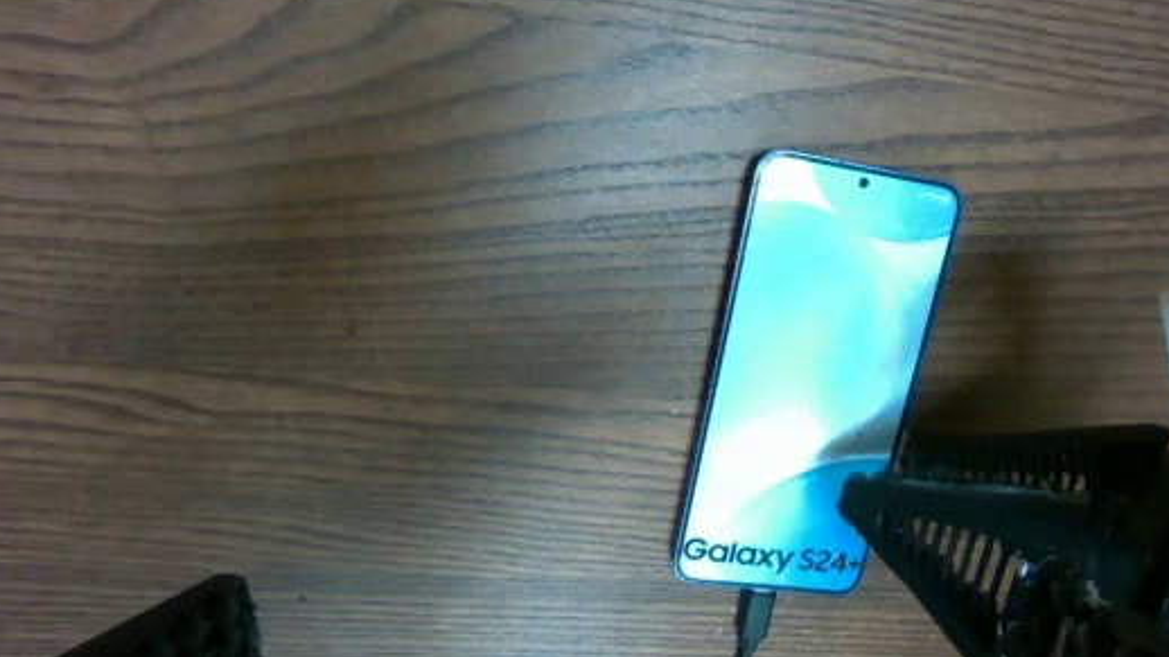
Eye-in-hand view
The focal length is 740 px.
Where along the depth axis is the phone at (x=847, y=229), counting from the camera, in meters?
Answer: 0.247
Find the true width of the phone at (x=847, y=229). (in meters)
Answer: 0.072
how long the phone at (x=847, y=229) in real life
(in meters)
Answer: 0.157
